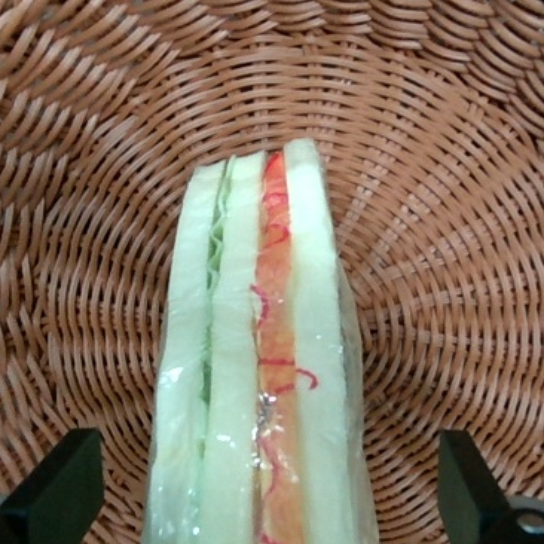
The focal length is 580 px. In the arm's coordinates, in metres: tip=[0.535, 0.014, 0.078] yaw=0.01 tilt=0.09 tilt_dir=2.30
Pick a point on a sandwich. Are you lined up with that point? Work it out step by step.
Sandwich: at (262, 410)
Going straight down, the gripper lands at: (274, 439)
Offset right in the image ~ 0.000 m
Offset up in the image ~ 0.017 m
Image right, in the arm's axes = (cos(yaw), sin(yaw)) = (cos(0.01), sin(0.01)) = (1.000, 0.010)
Image up, in the arm's axes = (-sin(yaw), cos(yaw)) = (-0.010, 1.000)
Move = offset right * image right + offset up * image up = 0.000 * (1.000, 0.010) + 0.017 * (-0.010, 1.000) = (0.000, 0.017) m
Goal = tip + move = (0.535, 0.014) + (0.000, 0.017) = (0.535, 0.031) m
Length of the move = sqrt(0.000**2 + 0.017**2) = 0.017 m
Lined up (within 0.02 m)? 0.017 < 0.02, so yes
